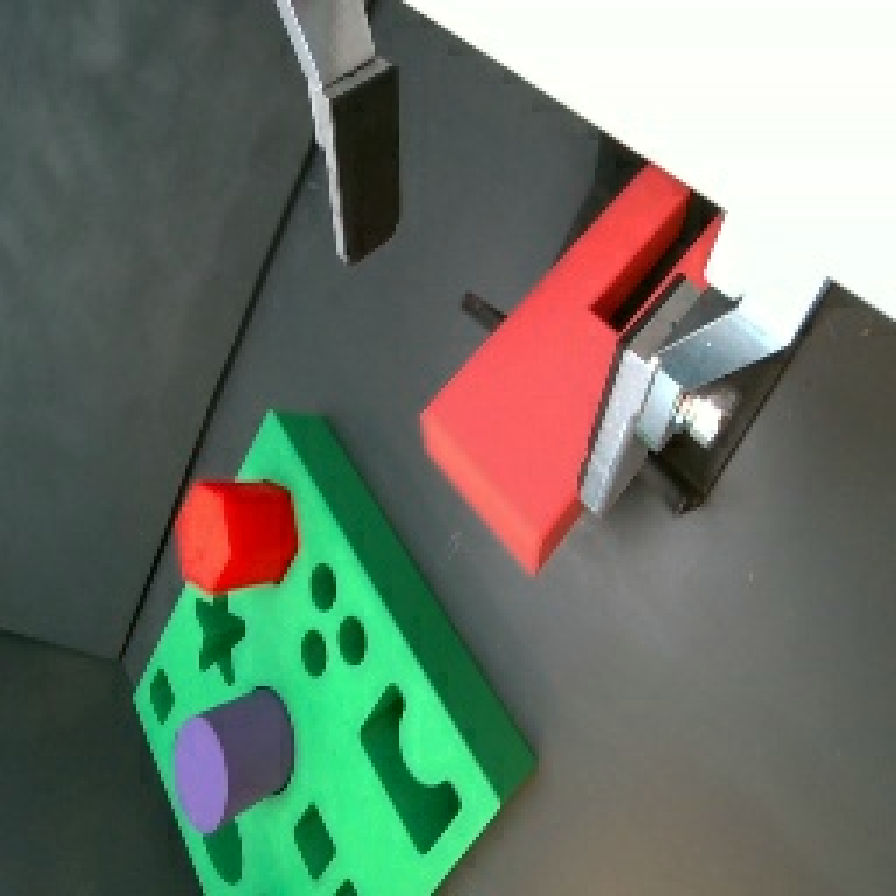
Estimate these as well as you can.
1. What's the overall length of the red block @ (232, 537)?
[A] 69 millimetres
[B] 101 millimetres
[A] 69 millimetres
